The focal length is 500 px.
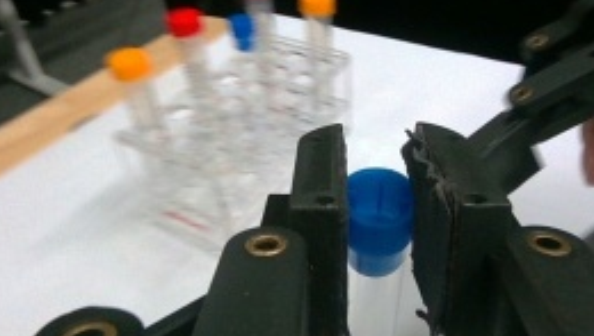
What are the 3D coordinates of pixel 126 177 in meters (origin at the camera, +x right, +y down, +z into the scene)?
(-0.130, 0.007, 0.390)

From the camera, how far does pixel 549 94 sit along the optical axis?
0.145 metres

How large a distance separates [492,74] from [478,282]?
1.412 feet

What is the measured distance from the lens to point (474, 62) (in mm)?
480

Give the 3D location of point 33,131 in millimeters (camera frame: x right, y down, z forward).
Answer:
(-247, -35, 481)

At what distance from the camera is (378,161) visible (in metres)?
0.379

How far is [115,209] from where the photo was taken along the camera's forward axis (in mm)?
363

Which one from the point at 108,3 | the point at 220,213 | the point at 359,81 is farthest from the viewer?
the point at 108,3

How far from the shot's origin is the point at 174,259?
324 millimetres

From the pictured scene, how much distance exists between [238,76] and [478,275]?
0.993 ft

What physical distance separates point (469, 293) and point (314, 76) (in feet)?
0.935

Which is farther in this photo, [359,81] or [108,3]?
[108,3]

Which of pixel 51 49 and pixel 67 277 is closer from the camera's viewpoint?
pixel 67 277

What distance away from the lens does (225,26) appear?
0.635 meters

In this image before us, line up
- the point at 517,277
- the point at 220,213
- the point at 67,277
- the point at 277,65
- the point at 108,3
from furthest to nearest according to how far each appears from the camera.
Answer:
the point at 108,3
the point at 277,65
the point at 67,277
the point at 220,213
the point at 517,277

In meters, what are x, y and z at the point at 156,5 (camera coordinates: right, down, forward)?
(-0.631, -0.736, 2.265)

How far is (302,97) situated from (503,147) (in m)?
0.197

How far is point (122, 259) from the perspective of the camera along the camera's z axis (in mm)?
327

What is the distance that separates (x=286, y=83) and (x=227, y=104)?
44 millimetres

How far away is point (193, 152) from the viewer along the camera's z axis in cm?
29.2

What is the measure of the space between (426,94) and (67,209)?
307mm

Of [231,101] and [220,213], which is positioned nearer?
[220,213]

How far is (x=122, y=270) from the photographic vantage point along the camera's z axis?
320 millimetres
